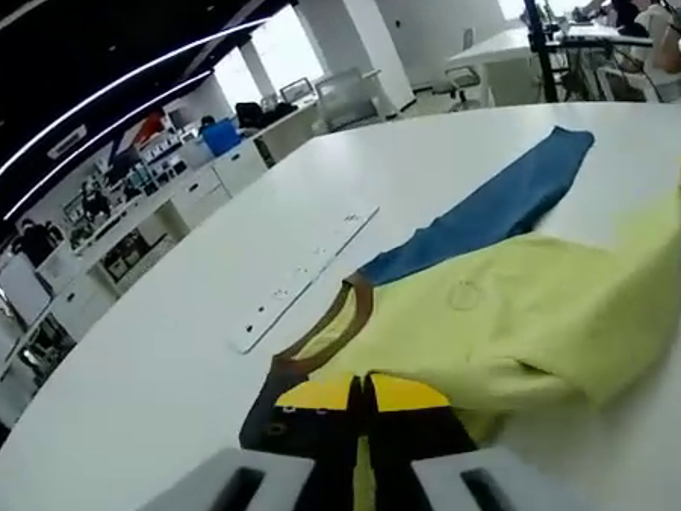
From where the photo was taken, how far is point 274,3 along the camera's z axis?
13.606ft

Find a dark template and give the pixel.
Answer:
(265, 418)

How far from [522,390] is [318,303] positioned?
0.259 metres

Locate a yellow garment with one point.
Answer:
[525, 324]

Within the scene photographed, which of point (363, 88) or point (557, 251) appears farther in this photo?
point (363, 88)

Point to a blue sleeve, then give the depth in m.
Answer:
(495, 201), 0.373 m

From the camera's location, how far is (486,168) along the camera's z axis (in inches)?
17.71

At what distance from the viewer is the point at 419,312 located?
0.947 ft

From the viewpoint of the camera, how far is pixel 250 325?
1.288 feet

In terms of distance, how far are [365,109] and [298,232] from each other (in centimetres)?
237.2

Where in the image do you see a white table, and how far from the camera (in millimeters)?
(132, 384), 397 millimeters

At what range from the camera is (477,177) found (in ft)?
1.447

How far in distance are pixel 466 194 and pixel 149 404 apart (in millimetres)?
535

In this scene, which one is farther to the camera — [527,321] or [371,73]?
[371,73]

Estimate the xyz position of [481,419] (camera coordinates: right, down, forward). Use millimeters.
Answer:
(93, 113, 180)

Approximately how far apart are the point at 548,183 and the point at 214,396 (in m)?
0.486

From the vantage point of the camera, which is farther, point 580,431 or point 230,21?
point 230,21

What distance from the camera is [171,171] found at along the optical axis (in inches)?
191.79

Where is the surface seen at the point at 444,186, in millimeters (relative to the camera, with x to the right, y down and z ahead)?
(158, -105, 463)

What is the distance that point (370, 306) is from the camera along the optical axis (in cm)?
32.5

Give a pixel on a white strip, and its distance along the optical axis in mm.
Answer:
[303, 281], 423 mm

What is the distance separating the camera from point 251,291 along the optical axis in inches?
18.17
